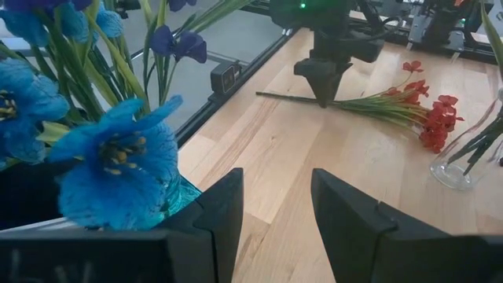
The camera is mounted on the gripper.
Prompt: How much does the wrist need to advance for the fingertips to be even with the vase at pixel <464, 163>? Round it.
Response: 24 cm.

Prompt: lateral delta fingertips to the vase at pixel <464, 163>
Round it.
Response: 30 cm right.

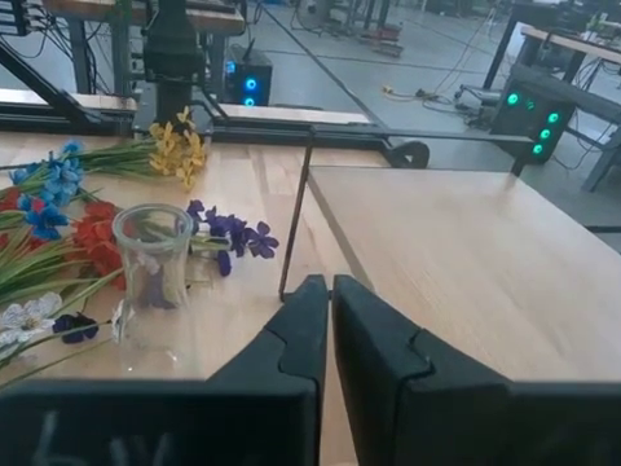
Prompt: How much does the wrist need to advance for the fingertips to be even with the vase? Round it.
Response: 15 cm.

Prompt: lateral delta fingertips to the vase
Round it.
Response: 10 cm left.

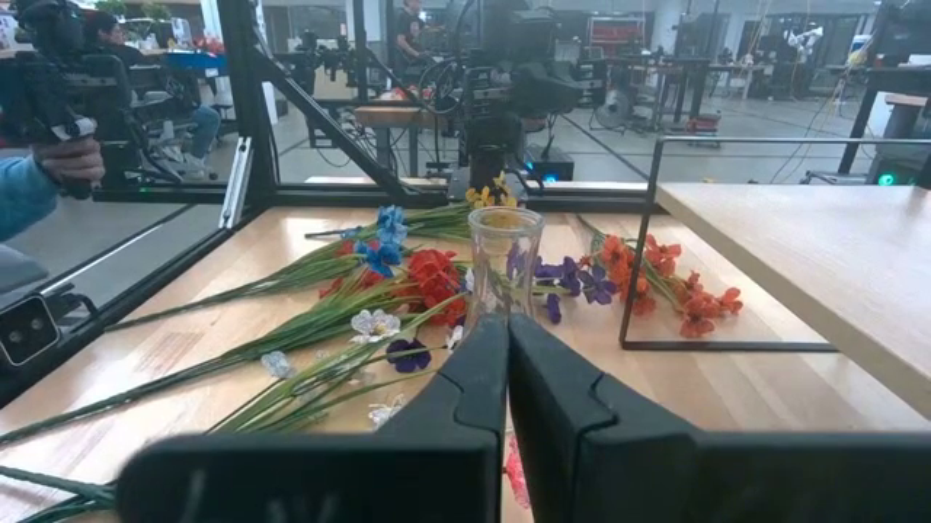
Prompt: How much does the wrist need to advance for the fingertips to be even with the vase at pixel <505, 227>? Round it.
Response: 18 cm.

